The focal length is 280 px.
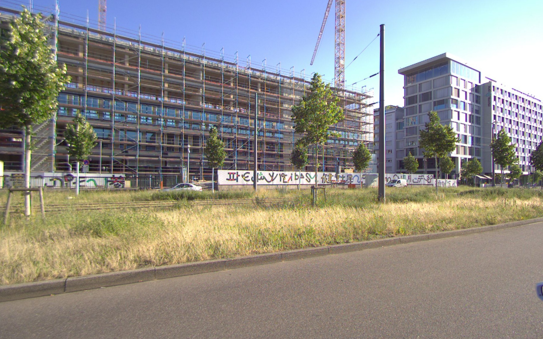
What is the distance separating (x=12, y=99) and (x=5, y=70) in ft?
3.27

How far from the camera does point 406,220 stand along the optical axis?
7985 millimetres

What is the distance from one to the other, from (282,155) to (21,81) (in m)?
48.3

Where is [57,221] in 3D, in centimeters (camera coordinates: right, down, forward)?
(-490, 115, 654)

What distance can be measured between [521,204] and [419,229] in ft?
26.0

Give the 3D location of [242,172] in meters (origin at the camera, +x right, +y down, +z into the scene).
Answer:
(-4.33, 0.47, 42.45)

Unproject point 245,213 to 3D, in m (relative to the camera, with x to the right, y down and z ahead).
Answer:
(-0.90, 1.44, 9.75)

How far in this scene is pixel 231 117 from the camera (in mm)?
49200

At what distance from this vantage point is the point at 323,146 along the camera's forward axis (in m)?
60.0

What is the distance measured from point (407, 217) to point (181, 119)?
4266 cm

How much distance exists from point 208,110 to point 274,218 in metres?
43.3

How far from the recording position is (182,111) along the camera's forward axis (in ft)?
141

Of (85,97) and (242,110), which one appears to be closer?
(85,97)

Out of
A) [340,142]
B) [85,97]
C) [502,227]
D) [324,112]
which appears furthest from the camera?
[340,142]

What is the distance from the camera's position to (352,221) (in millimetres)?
7883

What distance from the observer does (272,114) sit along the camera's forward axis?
51316mm

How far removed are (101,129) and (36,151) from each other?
7.54 metres

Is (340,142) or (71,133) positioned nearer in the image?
(71,133)

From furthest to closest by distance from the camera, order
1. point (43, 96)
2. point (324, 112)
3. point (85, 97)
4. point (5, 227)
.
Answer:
point (85, 97)
point (324, 112)
point (43, 96)
point (5, 227)

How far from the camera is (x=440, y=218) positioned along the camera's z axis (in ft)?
28.8

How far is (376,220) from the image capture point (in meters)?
7.12

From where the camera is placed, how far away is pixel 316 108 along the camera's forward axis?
12.6 metres

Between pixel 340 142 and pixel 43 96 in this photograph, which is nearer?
pixel 43 96
